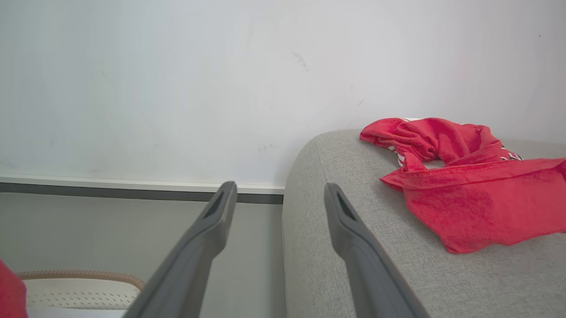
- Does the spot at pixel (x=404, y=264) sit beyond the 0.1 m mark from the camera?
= Yes.
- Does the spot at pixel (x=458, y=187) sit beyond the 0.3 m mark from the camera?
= No.
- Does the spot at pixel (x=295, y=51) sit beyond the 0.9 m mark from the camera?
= No.
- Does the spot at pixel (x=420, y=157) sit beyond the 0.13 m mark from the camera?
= Yes.
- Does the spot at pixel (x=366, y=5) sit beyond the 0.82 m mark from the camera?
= No.
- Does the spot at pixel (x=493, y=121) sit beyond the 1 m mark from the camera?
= No.
